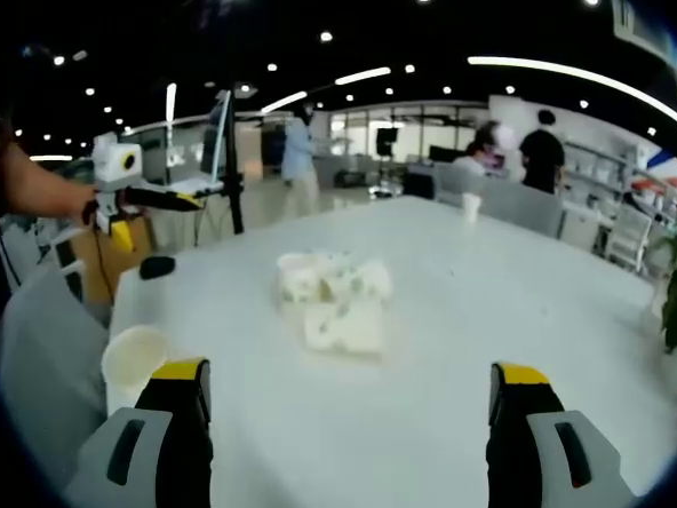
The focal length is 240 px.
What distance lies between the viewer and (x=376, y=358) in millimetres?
257

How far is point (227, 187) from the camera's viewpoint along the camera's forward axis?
0.688m

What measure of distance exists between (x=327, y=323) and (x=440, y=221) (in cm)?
64.5

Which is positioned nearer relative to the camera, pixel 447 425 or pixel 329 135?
pixel 447 425

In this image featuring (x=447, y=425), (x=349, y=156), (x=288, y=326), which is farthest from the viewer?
(x=349, y=156)

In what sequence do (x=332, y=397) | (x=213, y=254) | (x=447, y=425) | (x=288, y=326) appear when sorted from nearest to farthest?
(x=447, y=425) → (x=332, y=397) → (x=288, y=326) → (x=213, y=254)

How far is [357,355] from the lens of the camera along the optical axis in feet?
0.861

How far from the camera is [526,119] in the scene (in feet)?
9.709

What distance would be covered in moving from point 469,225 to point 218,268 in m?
0.744

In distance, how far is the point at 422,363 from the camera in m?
0.245

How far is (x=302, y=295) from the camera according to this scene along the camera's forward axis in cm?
28.7

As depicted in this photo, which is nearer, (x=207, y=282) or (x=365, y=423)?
(x=365, y=423)

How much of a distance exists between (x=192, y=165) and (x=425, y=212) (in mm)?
6365

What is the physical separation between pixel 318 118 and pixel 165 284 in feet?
20.861

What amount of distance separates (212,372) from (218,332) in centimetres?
7.1

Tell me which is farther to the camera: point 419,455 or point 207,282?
point 207,282

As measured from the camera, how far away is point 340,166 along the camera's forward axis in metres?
5.607

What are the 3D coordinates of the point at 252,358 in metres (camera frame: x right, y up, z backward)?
(-0.102, -0.121, -0.252)

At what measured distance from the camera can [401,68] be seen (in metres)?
3.323

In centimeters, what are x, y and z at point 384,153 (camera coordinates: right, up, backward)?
(91.3, 201.1, -452.0)

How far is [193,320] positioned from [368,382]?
0.857 ft

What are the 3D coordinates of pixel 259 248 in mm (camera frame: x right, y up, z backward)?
(-186, 12, -548)

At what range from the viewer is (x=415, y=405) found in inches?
7.65
